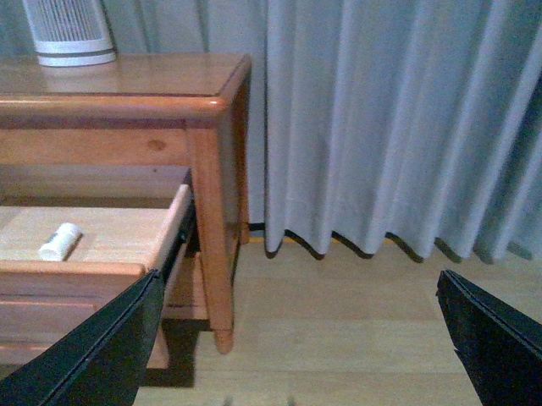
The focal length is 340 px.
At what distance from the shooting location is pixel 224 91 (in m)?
0.422

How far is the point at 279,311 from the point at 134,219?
42.9cm

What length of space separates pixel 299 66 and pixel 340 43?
3.84 inches

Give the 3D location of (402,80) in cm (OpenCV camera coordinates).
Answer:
(25.4, -24.5, 64.8)

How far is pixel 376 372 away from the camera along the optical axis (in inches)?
25.52

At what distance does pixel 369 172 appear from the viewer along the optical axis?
2.547 ft

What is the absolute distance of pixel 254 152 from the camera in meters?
0.814

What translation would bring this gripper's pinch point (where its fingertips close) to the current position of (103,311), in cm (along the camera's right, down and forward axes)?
(-4.8, 0.2, -2.1)

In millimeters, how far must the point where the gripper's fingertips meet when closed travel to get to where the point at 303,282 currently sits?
791

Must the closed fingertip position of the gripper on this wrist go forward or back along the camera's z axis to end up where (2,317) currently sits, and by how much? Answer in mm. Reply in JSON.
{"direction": "forward", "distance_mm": 210}

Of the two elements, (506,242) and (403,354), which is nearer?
(403,354)

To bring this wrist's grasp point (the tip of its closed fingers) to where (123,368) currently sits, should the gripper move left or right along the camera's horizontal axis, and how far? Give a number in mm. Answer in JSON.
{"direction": "left", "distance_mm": 43}

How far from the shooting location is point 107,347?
0.072 m

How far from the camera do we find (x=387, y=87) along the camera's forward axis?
672mm

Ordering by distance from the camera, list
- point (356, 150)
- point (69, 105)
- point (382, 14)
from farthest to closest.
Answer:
point (356, 150) → point (382, 14) → point (69, 105)

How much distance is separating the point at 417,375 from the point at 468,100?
0.546m

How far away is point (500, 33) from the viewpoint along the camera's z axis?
0.619 m

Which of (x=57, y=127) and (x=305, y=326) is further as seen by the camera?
(x=305, y=326)

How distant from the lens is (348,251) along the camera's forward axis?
0.983 metres

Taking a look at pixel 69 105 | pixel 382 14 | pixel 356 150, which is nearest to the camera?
pixel 69 105

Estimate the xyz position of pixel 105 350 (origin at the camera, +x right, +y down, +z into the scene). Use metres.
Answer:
(-0.035, 0.031, 0.071)

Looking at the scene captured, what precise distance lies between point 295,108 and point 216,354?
547mm

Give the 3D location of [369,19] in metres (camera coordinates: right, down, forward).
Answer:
(0.187, -0.358, 0.636)

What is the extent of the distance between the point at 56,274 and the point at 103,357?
0.257m

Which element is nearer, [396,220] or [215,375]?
[215,375]

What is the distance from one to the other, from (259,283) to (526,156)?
2.204ft

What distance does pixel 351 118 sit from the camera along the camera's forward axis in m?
0.748
